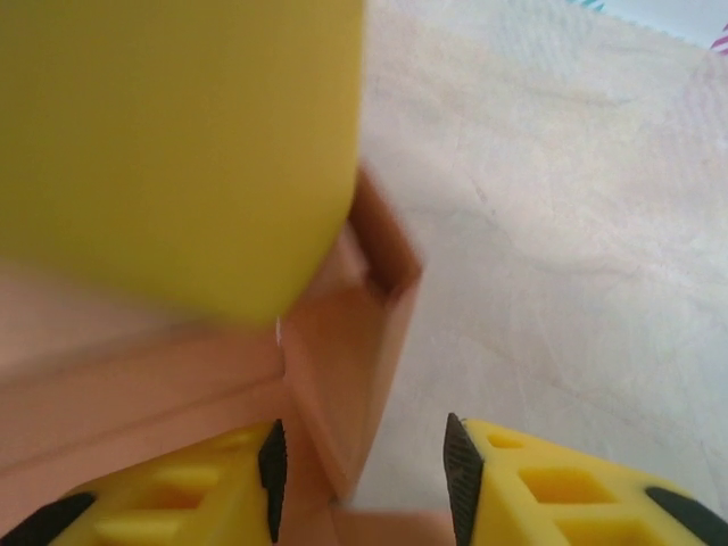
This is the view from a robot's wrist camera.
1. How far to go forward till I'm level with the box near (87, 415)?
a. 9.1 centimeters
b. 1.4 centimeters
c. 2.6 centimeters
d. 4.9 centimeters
c.
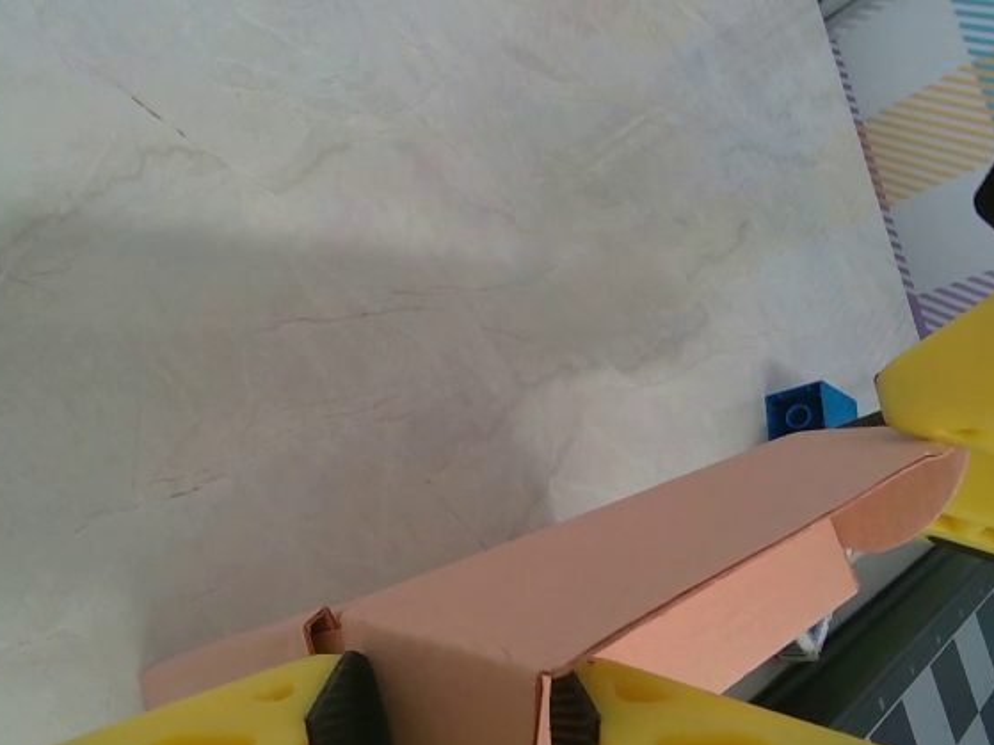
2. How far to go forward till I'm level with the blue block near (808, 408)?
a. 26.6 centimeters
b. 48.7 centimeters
a.
